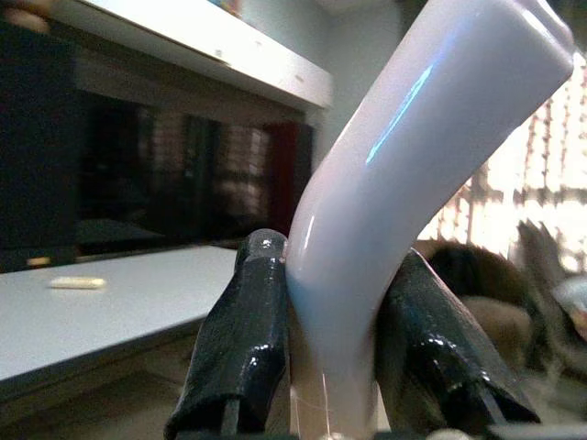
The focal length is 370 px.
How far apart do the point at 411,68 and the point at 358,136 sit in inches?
0.55

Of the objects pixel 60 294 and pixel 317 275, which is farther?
pixel 60 294

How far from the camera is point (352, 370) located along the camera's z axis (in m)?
0.07

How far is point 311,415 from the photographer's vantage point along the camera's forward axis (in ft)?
0.26

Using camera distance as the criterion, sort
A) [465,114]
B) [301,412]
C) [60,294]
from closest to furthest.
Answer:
[465,114] → [301,412] → [60,294]

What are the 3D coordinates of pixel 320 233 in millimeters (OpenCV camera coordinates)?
(5, 3, 67)

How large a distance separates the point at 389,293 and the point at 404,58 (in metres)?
0.04

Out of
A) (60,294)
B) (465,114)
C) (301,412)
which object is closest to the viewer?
(465,114)

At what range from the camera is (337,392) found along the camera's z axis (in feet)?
0.25

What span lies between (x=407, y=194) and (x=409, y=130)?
0.035 feet

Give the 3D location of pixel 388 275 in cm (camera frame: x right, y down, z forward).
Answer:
(1.7, 1.1, 6.6)

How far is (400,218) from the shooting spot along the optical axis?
0.208 feet

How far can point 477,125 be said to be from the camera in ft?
0.20

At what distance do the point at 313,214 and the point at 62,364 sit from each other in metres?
0.67

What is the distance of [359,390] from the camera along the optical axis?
2.98 inches

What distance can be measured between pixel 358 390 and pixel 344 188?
0.04 meters

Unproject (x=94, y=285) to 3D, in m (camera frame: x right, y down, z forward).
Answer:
(-0.488, 0.171, 0.913)

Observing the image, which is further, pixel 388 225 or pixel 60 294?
pixel 60 294

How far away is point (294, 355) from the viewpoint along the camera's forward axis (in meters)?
0.08

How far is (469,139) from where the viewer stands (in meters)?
0.06

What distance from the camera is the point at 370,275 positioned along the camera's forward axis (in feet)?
0.22

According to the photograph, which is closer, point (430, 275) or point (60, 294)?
point (430, 275)
